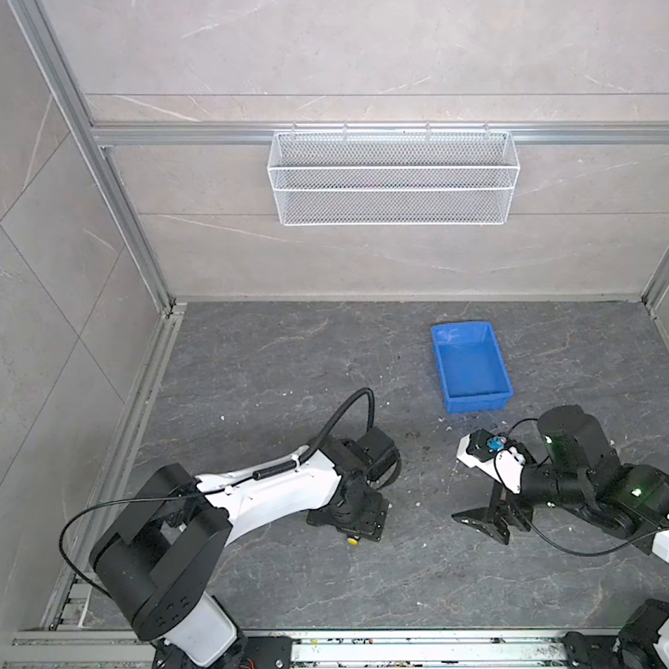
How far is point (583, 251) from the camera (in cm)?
117.5
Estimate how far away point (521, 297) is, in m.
1.270
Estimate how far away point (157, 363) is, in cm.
114.5
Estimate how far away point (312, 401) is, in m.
1.054
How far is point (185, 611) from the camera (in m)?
0.478
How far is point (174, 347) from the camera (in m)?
1.153
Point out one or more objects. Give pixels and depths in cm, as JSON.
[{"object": "white wire mesh basket", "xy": [468, 181], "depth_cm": 90.5}]
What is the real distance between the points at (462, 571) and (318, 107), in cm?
84.0
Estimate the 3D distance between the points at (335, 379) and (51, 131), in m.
0.672
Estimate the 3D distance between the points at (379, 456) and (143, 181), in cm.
74.2
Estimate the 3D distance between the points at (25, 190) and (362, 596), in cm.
83.2
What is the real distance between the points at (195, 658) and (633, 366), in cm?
97.6
